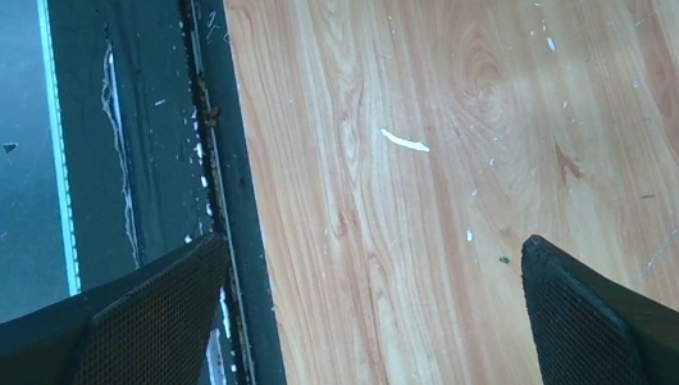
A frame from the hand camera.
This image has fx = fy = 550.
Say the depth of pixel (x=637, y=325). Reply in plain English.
The z-distance from the camera to pixel (x=637, y=325) is 3.3 in.

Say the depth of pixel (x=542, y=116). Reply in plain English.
The z-distance from the camera to pixel (x=542, y=116) is 12.5 in.

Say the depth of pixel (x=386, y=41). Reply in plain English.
The z-distance from the camera to pixel (x=386, y=41) is 14.0 in.

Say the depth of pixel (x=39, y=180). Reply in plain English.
The z-distance from the camera to pixel (x=39, y=180) is 17.8 in.

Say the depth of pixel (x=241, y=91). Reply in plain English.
The z-distance from the camera to pixel (x=241, y=91) is 15.5 in.

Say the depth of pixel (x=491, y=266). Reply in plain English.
The z-distance from the camera to pixel (x=491, y=266) is 12.7 in.

